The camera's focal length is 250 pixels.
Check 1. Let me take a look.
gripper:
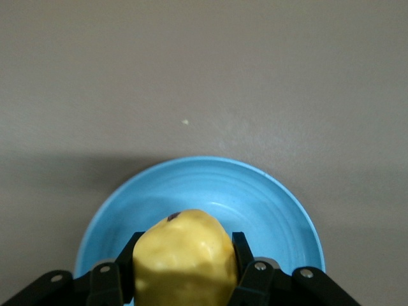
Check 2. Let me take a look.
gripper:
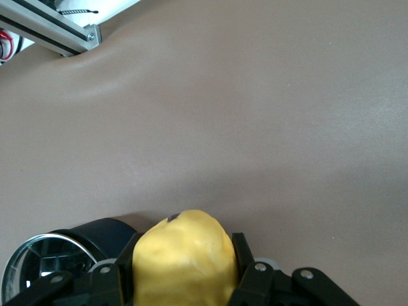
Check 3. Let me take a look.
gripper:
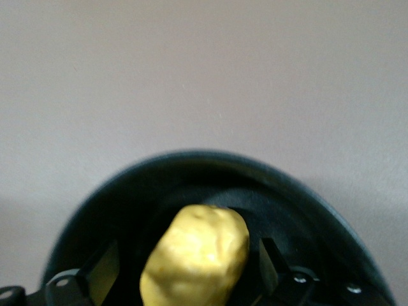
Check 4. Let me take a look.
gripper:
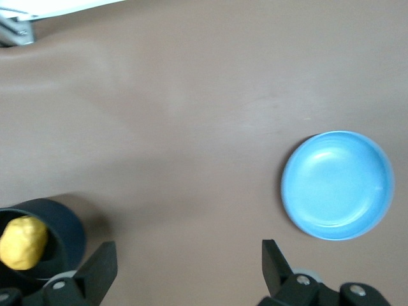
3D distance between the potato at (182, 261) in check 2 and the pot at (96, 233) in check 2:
9 inches
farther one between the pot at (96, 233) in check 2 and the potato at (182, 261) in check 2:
the pot
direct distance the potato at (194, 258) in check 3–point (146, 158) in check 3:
4 inches
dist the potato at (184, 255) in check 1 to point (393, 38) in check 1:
10 inches
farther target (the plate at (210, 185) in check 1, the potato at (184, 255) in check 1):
the plate
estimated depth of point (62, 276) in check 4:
4 inches
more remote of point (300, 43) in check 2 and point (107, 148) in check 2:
point (107, 148) in check 2
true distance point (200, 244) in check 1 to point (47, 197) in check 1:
6 inches
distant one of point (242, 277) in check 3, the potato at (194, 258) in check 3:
point (242, 277) in check 3
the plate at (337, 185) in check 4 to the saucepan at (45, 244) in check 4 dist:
21 inches
